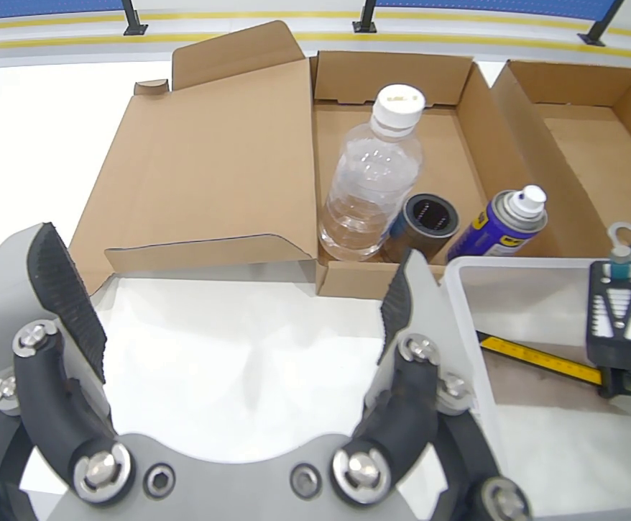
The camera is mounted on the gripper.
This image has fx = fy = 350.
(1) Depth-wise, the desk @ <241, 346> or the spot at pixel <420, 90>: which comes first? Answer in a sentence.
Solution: In the depth comparison of the desk @ <241, 346> and the spot at pixel <420, 90>, the closer one is the desk @ <241, 346>.
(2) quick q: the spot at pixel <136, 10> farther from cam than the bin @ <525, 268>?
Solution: Yes
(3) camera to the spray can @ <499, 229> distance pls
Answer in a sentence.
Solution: The estimated depth of the spray can @ <499, 229> from the camera is 12.6 inches.
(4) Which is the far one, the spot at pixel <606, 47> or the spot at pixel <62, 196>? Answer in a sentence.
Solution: Given the spot at pixel <606, 47> and the spot at pixel <62, 196>, the farther one from the lens is the spot at pixel <606, 47>.
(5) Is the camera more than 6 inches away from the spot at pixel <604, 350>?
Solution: Yes
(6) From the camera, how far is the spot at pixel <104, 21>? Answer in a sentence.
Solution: The spot at pixel <104, 21> is at a depth of 75.6 inches.
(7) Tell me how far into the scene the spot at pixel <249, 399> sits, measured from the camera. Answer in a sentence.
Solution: From where the picture was taken, the spot at pixel <249, 399> is about 11.9 inches away.
